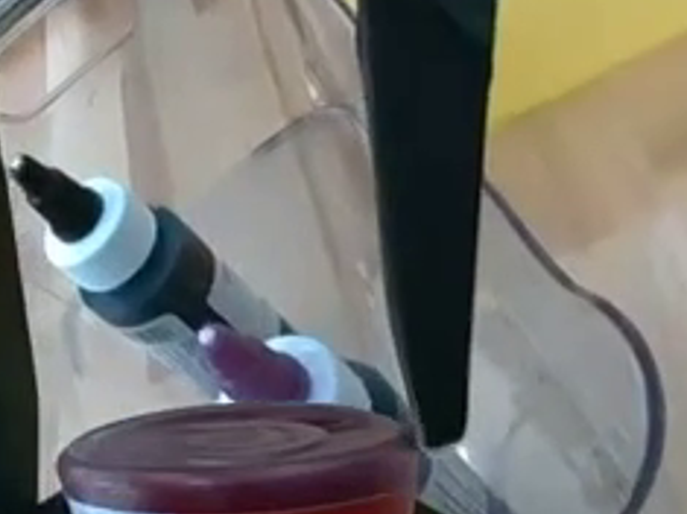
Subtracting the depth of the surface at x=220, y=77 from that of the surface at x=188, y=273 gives -15.5 cm.
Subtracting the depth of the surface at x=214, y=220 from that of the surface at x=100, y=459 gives -28.3 cm.
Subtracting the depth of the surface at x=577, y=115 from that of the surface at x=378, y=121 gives -22.2 cm.
